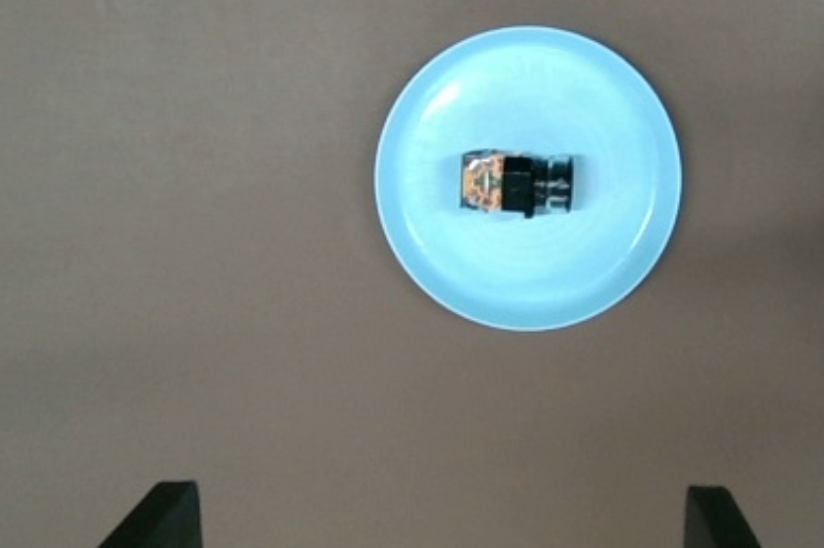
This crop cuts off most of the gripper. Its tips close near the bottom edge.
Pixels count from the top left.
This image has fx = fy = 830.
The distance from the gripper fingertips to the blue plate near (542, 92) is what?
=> I estimate 36.7 centimetres.
